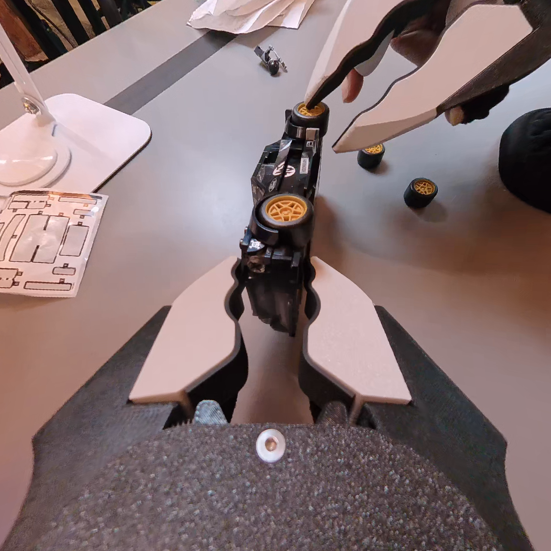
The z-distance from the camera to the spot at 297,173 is 0.134 m.
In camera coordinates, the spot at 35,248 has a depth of 0.207 m.
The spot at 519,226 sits 0.209 m from the camera.
